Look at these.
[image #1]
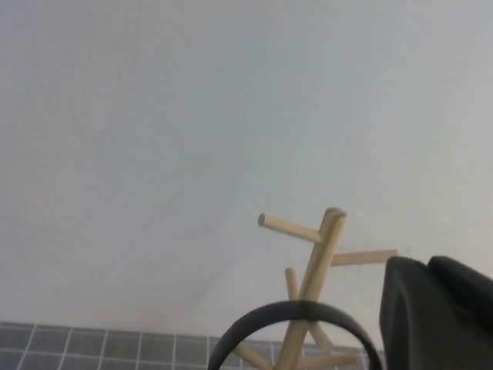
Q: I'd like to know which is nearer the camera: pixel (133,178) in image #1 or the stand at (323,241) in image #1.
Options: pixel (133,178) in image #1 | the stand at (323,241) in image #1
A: the stand at (323,241) in image #1
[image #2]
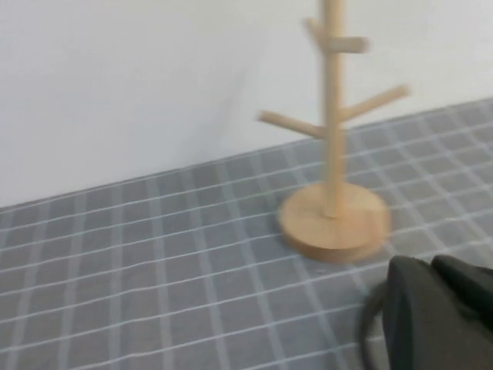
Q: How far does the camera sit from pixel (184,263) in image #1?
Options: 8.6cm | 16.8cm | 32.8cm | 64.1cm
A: 64.1cm
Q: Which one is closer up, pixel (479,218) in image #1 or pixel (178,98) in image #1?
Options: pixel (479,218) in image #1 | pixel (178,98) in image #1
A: pixel (178,98) in image #1
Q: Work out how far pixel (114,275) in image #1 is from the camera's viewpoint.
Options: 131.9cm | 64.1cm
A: 64.1cm
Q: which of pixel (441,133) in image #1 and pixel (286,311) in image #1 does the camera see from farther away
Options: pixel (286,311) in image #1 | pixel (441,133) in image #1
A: pixel (441,133) in image #1
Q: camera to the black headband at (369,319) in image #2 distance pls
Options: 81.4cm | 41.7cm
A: 41.7cm
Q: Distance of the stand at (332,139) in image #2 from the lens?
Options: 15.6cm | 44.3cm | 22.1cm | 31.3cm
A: 44.3cm
